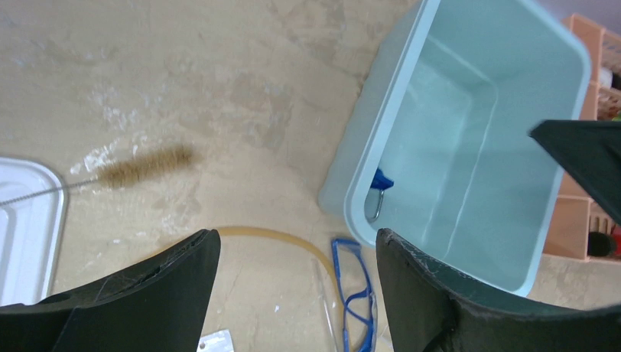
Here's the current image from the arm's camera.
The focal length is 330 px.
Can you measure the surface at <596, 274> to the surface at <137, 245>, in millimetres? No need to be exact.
724 millimetres.
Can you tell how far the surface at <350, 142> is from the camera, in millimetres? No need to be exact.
354 millimetres.
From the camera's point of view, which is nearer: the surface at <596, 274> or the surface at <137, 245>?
The surface at <137, 245>.
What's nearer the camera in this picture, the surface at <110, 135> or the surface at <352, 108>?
The surface at <110, 135>.
